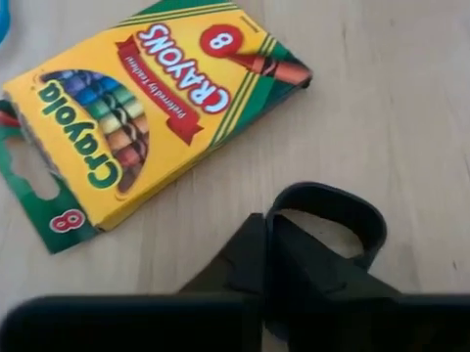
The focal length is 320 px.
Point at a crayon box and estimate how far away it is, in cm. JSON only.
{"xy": [131, 104], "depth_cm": 11.8}
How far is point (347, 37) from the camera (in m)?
0.143
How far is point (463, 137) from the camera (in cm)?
12.7
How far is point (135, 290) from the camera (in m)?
0.103
